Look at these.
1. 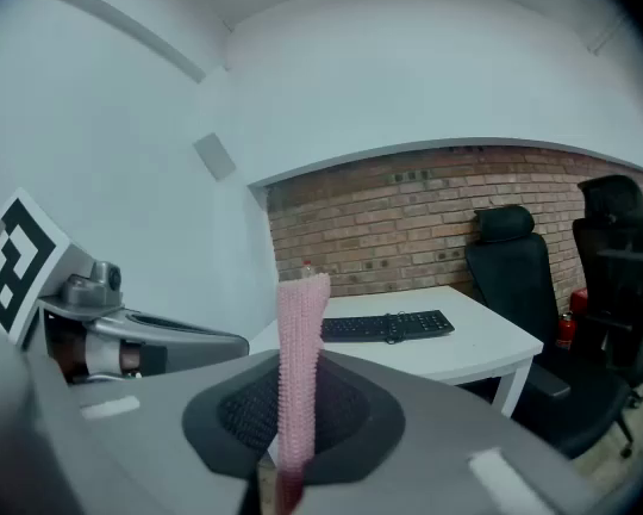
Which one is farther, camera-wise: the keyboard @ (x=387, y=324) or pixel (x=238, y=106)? Pixel (x=238, y=106)
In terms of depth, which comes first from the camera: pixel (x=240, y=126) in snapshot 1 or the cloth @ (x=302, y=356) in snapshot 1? The cloth @ (x=302, y=356) in snapshot 1
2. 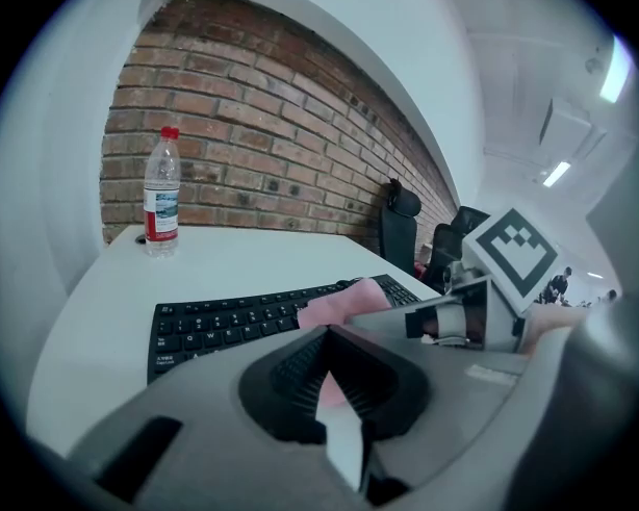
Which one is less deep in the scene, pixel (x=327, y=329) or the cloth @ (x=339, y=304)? Pixel (x=327, y=329)
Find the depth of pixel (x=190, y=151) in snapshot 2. 29.4 cm
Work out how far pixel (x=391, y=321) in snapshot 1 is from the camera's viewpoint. 52.0 cm
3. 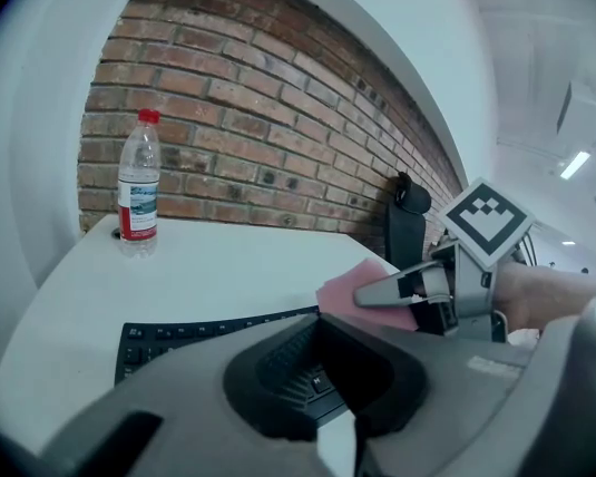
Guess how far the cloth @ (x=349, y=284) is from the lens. 20.5 cm
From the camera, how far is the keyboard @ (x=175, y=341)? 12.5 cm
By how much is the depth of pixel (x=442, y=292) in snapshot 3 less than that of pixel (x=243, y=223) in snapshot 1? 72.9 cm
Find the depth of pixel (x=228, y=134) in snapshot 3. 36.6 cm
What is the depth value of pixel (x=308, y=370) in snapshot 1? 7.7 cm
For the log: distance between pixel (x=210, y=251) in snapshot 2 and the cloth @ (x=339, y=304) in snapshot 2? 29.9 cm
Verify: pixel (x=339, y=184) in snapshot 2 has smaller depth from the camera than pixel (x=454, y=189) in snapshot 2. Yes
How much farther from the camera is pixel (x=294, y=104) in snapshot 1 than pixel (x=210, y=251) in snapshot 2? 49.4 cm
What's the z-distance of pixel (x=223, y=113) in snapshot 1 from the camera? 87.9 cm
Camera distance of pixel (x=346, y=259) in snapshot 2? 48.4 cm
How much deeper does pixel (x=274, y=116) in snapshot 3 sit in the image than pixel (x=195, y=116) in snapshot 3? 7.9 cm
